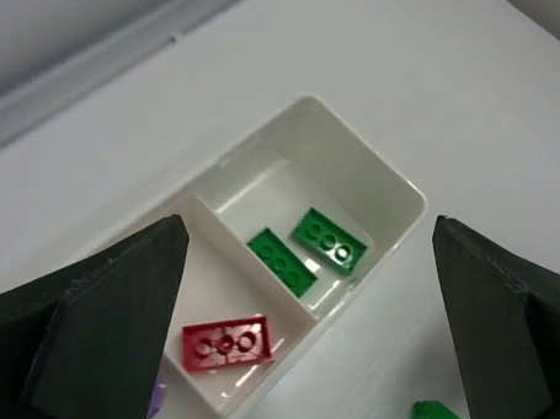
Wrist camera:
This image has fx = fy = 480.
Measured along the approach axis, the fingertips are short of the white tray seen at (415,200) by 6 inches.
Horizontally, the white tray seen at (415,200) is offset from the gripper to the right.
